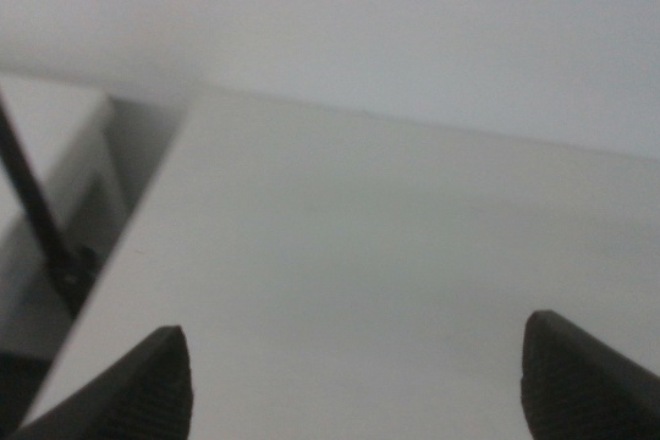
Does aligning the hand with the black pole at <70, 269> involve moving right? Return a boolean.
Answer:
False
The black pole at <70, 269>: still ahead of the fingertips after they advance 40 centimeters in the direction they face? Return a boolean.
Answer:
False
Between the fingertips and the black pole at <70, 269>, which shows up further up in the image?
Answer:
The black pole at <70, 269>
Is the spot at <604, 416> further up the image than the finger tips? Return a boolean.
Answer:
False
